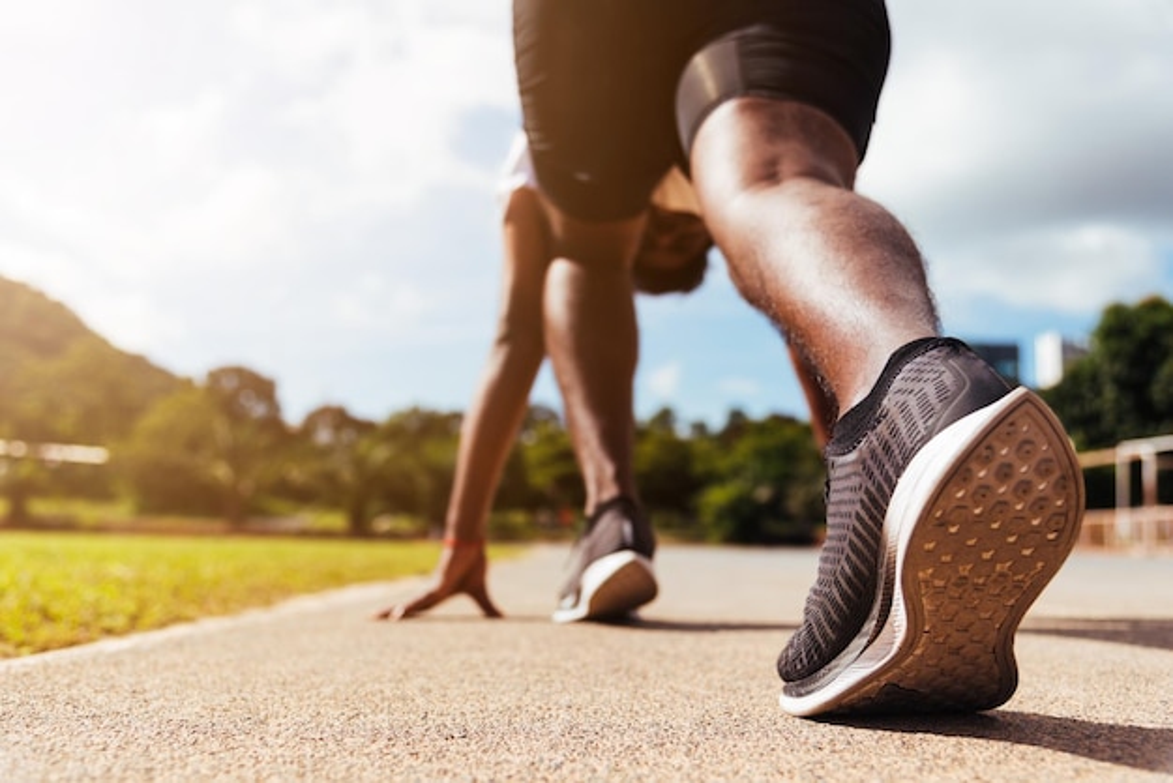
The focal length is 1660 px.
Where along the depth axis is the black running shoe at (932,542), counting from the camera?
A: 98.6 centimetres
B: 51.3 centimetres
Answer: A
Depth check: is the spot at (1048,446) in front of the spot at (804,257) from the camera's point of view?
A: Yes
B: No
Answer: A
the camera and the spot at (874,484) more than 200 centimetres apart?
A: Yes
B: No
Answer: B
Depth to the spot at (1044,549), please.
A: 70.0 centimetres
B: 49.3 centimetres
C: 99.3 centimetres
D: 140.8 centimetres
Answer: C
